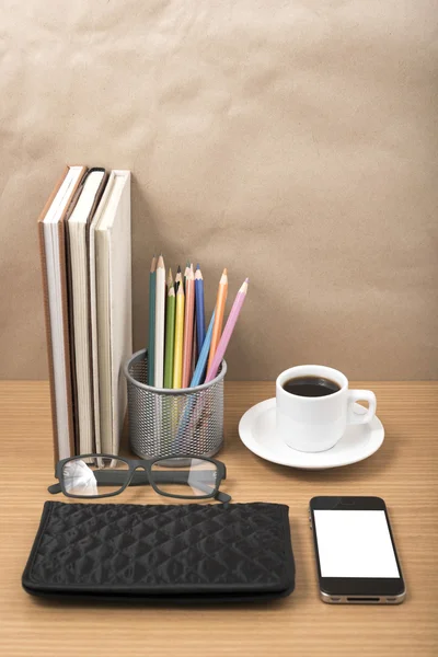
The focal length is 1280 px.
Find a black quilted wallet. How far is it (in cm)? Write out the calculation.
Position in the image: (162, 552)
Endpoints: (31, 552), (291, 552)
Apparent size = 291 - 31 = 260 px
True size: about 19.1 cm
Depth = focal length * true size / apparent size = 1280 * 19.1 / 260 = 94.0 cm
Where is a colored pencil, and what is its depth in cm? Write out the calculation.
Position in the image: (160, 323)
Endpoints: (158, 387), (161, 255)
Apparent size = sqrt((161 - 158)^2 + (387 - 255)^2) = 132 px
True size: about 10.8 cm
Depth = focal length * true size / apparent size = 1280 * 10.8 / 132 = 104.7 cm
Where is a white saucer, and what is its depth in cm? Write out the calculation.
Position in the image: (288, 456)
Endpoints: (239, 433), (380, 446)
Apparent size = sqrt((380 - 239)^2 + (446 - 433)^2) = 142 px
True size: about 11.9 cm
Depth = focal length * true size / apparent size = 1280 * 11.9 / 142 = 107.3 cm
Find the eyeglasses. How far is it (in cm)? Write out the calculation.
Position in the image: (140, 474)
Endpoints: (55, 474), (226, 476)
Apparent size = sqrt((226 - 55)^2 + (476 - 474)^2) = 171 px
True size: about 13.8 cm
Depth = focal length * true size / apparent size = 1280 * 13.8 / 171 = 103.3 cm
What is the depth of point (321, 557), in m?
0.943
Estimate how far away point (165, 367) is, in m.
1.066
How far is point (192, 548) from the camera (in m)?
0.940
